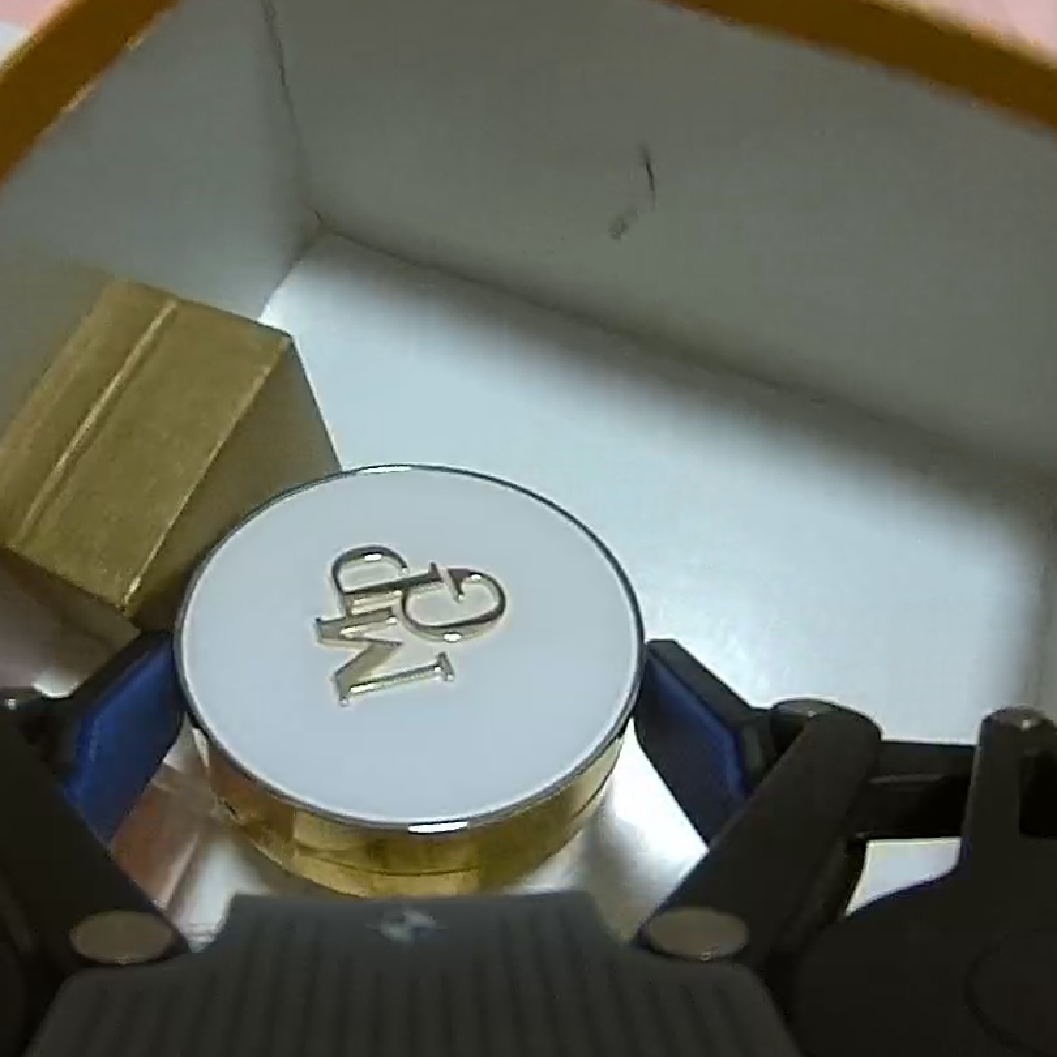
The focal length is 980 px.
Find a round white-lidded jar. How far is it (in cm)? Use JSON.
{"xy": [410, 653], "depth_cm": 13.1}
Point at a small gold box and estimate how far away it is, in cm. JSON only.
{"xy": [170, 418], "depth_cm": 17.2}
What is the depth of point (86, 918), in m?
0.057
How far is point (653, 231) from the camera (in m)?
0.205
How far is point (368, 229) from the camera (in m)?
0.247
